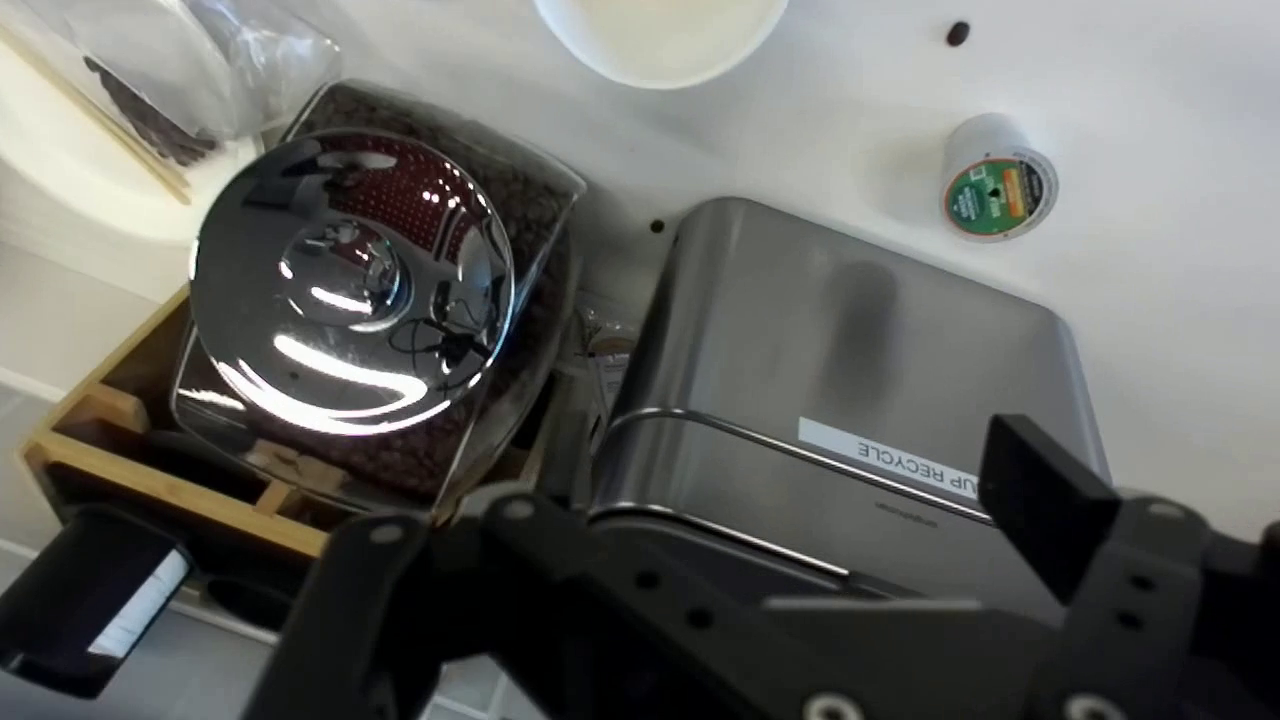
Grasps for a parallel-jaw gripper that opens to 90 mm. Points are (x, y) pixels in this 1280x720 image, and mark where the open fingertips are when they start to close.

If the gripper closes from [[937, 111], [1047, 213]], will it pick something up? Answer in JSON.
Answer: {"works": true}

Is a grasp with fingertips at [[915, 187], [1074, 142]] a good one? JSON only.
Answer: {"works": true}

